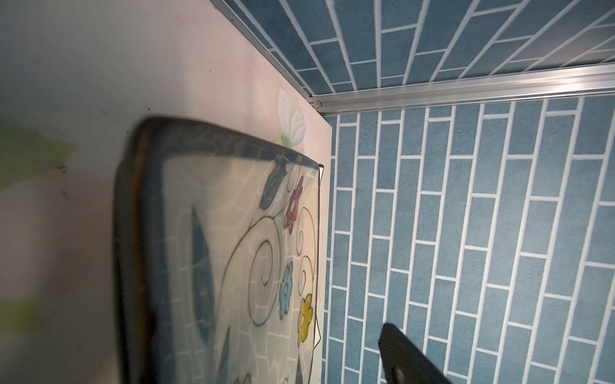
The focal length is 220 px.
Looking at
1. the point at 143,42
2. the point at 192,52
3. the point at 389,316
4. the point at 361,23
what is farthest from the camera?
the point at 389,316

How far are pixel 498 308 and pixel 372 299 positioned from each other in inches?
8.75

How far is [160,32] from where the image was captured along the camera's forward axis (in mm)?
100

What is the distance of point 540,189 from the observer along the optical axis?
14.05 inches

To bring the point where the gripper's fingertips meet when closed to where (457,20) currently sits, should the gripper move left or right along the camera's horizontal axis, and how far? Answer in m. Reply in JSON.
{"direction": "right", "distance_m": 0.163}

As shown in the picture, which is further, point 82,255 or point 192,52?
point 192,52

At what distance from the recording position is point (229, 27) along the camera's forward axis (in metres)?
0.141

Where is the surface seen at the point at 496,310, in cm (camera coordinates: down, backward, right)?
(17.4, -39.9, 36.7)

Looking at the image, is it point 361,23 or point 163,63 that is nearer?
point 163,63

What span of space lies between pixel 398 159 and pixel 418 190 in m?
0.067

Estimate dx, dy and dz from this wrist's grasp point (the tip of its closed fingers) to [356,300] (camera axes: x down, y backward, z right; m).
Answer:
(0.142, -0.396, 0.132)

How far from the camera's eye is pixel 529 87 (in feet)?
1.098

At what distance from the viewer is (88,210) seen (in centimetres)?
7.9

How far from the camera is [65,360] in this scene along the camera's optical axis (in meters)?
0.075

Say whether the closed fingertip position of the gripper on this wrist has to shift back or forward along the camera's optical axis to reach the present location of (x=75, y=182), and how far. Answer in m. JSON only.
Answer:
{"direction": "back", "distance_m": 0.019}

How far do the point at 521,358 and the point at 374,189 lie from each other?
0.390m

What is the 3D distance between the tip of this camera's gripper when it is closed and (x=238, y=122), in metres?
0.134

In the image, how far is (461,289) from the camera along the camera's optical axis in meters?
0.415

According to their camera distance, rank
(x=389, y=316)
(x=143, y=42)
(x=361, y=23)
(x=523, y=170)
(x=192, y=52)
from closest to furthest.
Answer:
1. (x=143, y=42)
2. (x=192, y=52)
3. (x=361, y=23)
4. (x=523, y=170)
5. (x=389, y=316)

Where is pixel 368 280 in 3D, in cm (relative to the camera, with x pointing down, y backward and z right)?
(14.5, -47.5, 15.3)

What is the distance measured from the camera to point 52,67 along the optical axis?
0.069 m

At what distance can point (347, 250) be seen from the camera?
0.484 m

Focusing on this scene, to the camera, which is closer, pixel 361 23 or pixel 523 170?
pixel 361 23

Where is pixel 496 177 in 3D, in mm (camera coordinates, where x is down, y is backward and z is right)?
(-54, -375, 344)

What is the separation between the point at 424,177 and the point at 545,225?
0.646ft

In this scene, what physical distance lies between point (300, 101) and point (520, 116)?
37.5cm

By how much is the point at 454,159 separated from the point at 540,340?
1.097 feet
